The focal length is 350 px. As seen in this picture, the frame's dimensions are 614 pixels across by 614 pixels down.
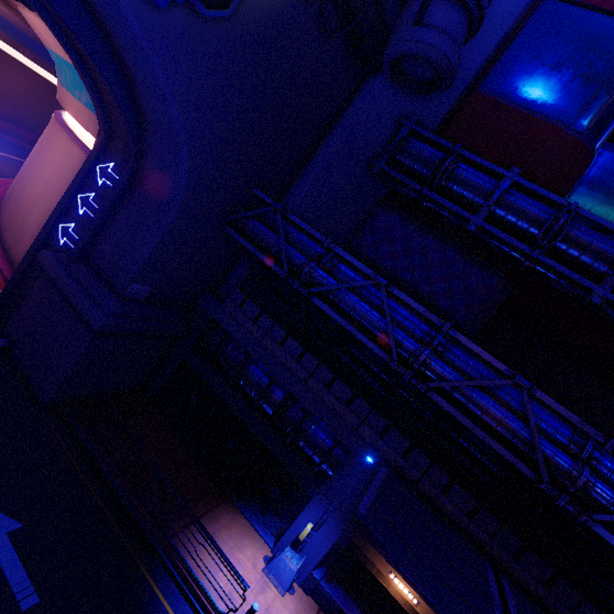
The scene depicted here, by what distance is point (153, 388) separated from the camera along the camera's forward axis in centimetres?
1646

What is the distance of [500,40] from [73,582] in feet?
82.7

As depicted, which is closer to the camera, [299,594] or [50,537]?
[50,537]

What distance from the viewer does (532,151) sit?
606 inches

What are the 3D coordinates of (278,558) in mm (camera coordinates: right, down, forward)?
(-948, 8711, 12593)

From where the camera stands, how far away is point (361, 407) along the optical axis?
13.0m

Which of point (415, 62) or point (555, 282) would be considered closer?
point (415, 62)

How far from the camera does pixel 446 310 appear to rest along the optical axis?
15.4 metres

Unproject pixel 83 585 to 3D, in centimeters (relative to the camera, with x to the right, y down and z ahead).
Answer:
(-561, 699, 930)

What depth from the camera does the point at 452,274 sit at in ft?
50.7

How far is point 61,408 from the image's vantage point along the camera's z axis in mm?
13230

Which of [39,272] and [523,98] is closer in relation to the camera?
[39,272]

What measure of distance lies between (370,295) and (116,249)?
9515 millimetres

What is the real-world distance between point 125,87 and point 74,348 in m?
8.87

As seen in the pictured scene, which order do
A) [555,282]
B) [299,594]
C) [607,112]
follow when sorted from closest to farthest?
1. [299,594]
2. [555,282]
3. [607,112]

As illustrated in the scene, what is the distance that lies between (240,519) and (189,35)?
16.0 m

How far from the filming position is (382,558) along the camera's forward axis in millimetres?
12092

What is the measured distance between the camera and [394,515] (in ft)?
30.7

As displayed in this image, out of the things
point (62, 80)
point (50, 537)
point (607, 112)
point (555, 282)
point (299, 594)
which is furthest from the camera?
point (62, 80)

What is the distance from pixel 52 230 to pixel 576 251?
20495 mm

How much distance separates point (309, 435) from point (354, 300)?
5.65 m

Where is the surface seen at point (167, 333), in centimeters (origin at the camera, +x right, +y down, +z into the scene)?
(-581, 111, 1503)

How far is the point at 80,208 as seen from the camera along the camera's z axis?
14037 millimetres
